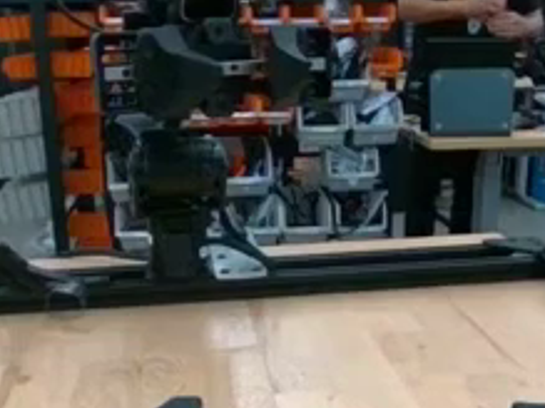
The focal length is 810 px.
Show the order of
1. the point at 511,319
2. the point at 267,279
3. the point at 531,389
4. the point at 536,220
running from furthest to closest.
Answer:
the point at 536,220
the point at 267,279
the point at 511,319
the point at 531,389

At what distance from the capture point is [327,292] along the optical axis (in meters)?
0.770

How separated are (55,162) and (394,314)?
7.238 ft

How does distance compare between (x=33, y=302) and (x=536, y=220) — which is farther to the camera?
(x=536, y=220)

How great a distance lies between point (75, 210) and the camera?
280.1 cm

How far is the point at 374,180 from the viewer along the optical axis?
97.21 inches

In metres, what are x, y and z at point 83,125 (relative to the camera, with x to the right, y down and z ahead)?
(-0.624, -0.253, 2.725)

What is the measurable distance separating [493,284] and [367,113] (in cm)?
169.2

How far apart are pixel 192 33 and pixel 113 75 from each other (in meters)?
0.066

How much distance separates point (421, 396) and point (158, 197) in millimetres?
313

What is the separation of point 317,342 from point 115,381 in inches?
6.55

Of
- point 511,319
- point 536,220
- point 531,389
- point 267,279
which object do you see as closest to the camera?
point 531,389

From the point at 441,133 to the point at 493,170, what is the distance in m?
0.449

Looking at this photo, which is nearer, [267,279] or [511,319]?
[511,319]

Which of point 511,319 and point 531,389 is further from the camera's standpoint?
point 511,319

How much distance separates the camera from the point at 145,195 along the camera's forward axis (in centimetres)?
73.7

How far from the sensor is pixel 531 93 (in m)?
2.683

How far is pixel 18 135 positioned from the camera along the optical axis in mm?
2778

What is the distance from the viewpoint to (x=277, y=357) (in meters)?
0.624

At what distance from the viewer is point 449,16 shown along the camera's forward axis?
97.10 inches

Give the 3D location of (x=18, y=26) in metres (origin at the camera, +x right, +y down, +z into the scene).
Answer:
(-0.822, -0.570, 2.705)

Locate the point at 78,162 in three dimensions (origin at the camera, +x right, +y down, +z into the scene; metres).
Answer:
(-0.652, -0.133, 2.765)

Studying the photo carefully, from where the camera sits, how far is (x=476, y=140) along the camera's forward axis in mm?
2334
